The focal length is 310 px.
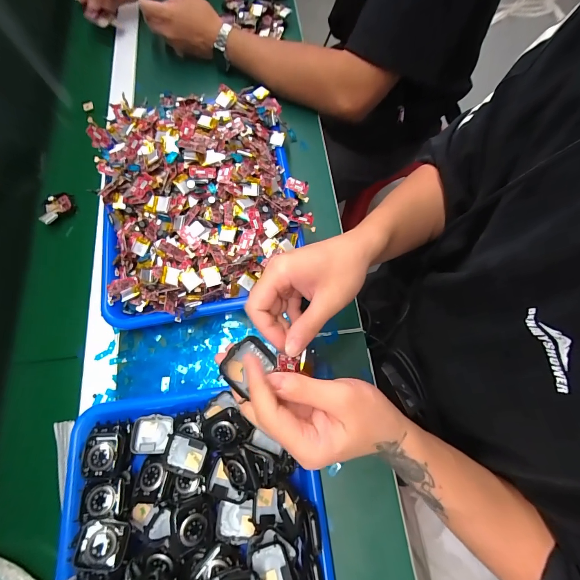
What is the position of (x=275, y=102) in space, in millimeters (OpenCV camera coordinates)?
(-20, -271, 449)

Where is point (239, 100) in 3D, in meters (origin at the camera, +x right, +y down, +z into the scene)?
(-0.070, -0.266, 0.438)

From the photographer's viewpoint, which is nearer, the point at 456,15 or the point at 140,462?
the point at 140,462

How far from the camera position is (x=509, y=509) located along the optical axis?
0.26 m

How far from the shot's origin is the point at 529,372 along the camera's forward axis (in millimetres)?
237

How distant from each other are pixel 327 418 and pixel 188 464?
183 mm

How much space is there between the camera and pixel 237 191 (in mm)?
372

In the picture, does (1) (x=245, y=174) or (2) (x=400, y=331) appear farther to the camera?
(2) (x=400, y=331)

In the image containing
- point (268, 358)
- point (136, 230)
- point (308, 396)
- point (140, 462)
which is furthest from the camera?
point (136, 230)

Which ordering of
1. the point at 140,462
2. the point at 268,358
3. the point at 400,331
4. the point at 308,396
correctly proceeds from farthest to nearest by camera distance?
the point at 400,331
the point at 140,462
the point at 268,358
the point at 308,396

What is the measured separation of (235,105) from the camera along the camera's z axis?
1.439 ft

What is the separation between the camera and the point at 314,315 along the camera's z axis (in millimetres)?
260

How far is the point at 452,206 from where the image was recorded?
13.89 inches

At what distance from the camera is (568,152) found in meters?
0.19

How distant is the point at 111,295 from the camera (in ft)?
1.21

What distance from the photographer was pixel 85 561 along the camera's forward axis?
26.9 centimetres

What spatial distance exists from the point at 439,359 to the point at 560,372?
0.12 m

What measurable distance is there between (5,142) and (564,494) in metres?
1.58

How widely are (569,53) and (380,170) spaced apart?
51.1 centimetres

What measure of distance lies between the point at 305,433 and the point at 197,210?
0.27 meters

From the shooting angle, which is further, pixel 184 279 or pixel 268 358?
pixel 184 279

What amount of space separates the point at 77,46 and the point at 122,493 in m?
1.13

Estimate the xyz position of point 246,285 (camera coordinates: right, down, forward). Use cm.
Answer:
(-4.9, -0.5, 35.4)
